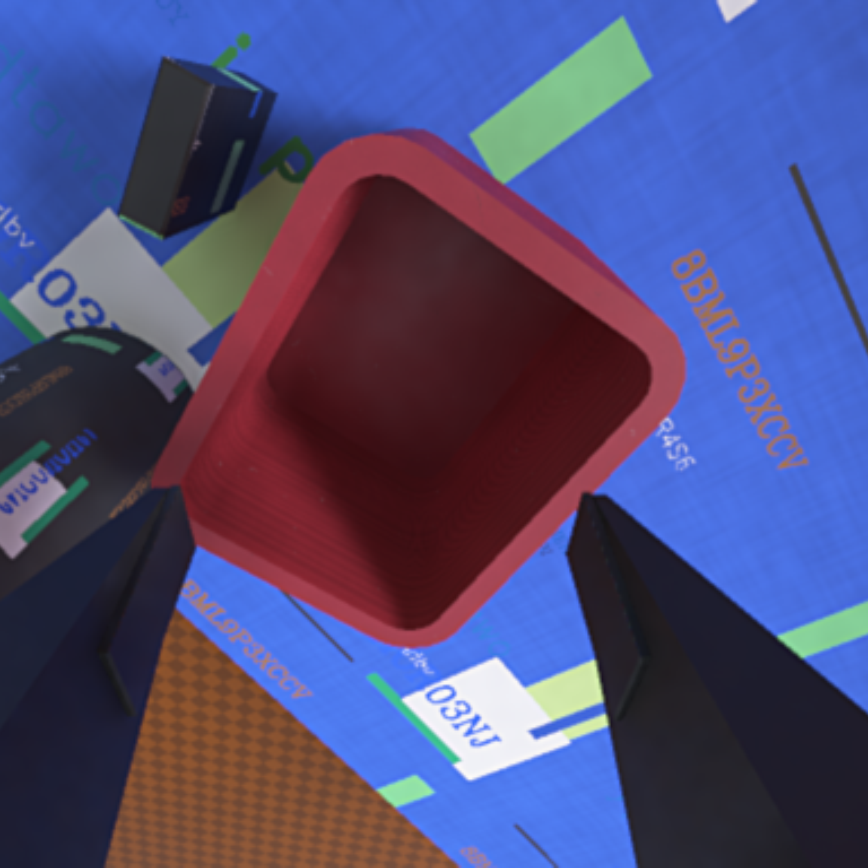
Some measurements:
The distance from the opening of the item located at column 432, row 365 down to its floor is 2.9 in.
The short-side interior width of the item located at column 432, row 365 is 2.8 in.
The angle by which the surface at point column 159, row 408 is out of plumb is 0 degrees.
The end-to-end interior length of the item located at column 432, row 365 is 3.6 in.
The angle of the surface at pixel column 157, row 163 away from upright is 90 degrees.
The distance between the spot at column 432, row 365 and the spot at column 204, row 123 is 3.8 in.
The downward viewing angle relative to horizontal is 63 degrees.
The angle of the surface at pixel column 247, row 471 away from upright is 0 degrees.
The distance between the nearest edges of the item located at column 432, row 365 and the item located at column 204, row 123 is 1.0 in.
